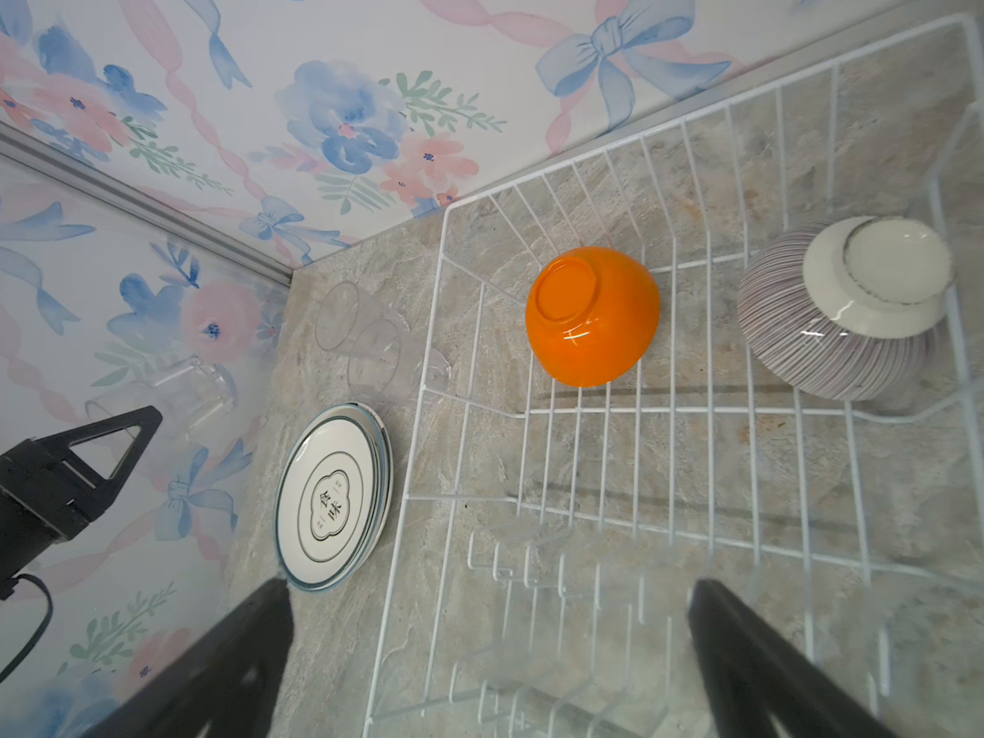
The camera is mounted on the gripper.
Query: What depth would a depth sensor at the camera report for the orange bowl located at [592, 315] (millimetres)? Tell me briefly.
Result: The camera is 316mm from the orange bowl located at [592, 315].
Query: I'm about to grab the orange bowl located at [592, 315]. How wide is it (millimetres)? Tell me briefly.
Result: It measures about 102mm.
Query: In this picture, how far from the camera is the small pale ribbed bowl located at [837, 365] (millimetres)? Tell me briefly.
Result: Estimated at 235mm.
